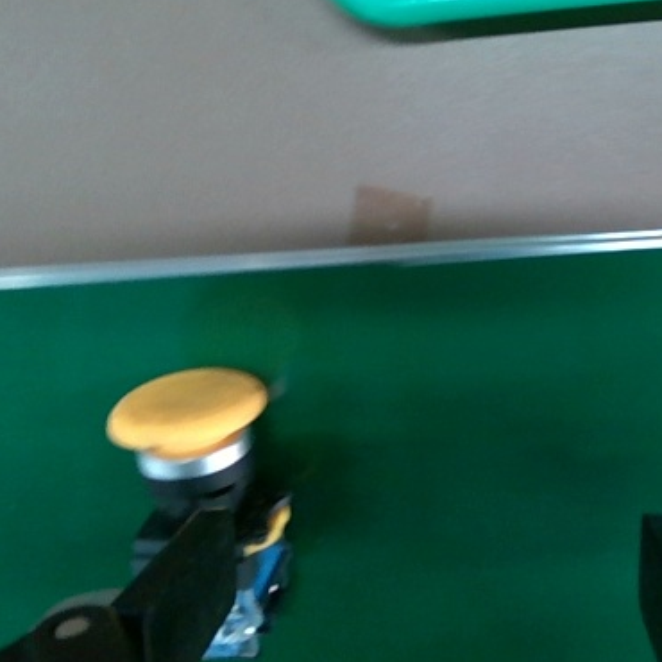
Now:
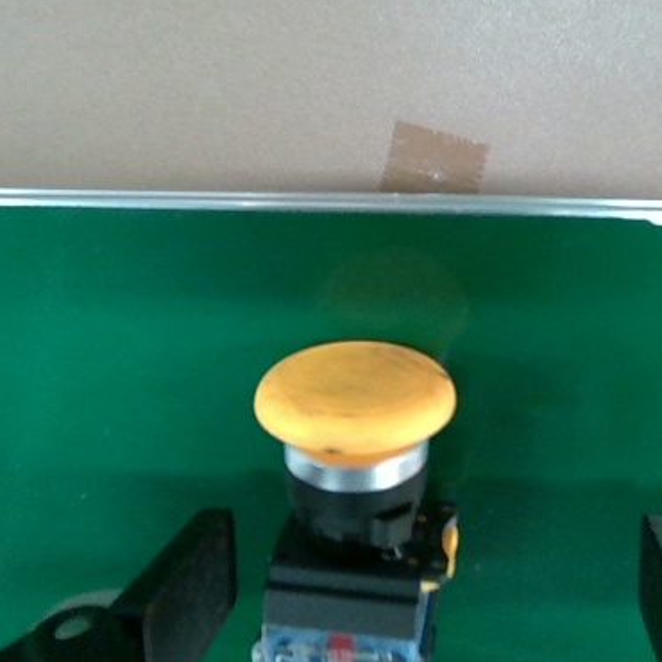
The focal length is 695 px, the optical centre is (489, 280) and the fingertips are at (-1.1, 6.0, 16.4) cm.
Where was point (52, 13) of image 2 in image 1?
[76, 124]
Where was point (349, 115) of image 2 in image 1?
[317, 184]
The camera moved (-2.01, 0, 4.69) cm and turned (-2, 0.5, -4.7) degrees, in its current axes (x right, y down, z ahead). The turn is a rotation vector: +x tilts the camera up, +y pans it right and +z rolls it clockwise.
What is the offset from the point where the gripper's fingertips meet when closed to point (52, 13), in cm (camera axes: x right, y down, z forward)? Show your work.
Match in image 1: (76, 124)
Lens distortion: small
With the camera's turn undone = (76, 124) rotated by (2, -0.5, 4.7) degrees = (79, 63)
Parallax in y = 63 − 13 = 50 px
Pixels from centre = 63 − 280 = -217 px
Depth = (focal length × move down − pixels from centre × move ahead) ÷ parallax = (695 × 0 − (-217) × 4.69) ÷ 50 = (0 − (-1017.73)) ÷ 50 = 1017.73 ÷ 50 = 20.4 cm
Right of the camera ≈ -13.0 cm
Down from the camera ≈ -7.9 cm
From the fingertips = (right, down, depth) − fingertips = (-13.0, -7.9, 20.4) − (-1.1, 6.0, 16.4) = (-11.9, -13.9, 4.0) cm
Between the fingers? no
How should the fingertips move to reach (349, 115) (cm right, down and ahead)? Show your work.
Match in image 1: (317, 184)
Lens distortion: small
With the camera's turn undone = (317, 184) rotated by (2, -0.5, 4.7) degrees = (319, 145)
Parallax in x = 319 − 349 = -30 px
Pixels from centre = 319 − 489 = -170 px
Depth = (focal length × move right − pixels from centre × move ahead) ÷ parallax = (695 × (-2.01) − (-170) × 4.69) ÷ (-30) = (-1396.95 − (-797.3)) ÷ (-30) = -599.65 ÷ (-30) = 20.0 cm
Right of the camera = (x − centre x) × depth ÷ focal length = (349 − 489) × 20.0 ÷ 695 = -4.0 cm
Down from the camera = (y − centre y) × depth ÷ focal length = (115 − 280) × 20.0 ÷ 695 = -4.7 cm
From the fingertips = (right, down, depth) − fingertips = (-4.0, -4.7, 20.0) − (-1.1, 6.0, 16.4) = (-2.9, -10.7, 3.6) cm
Between the fingers? no
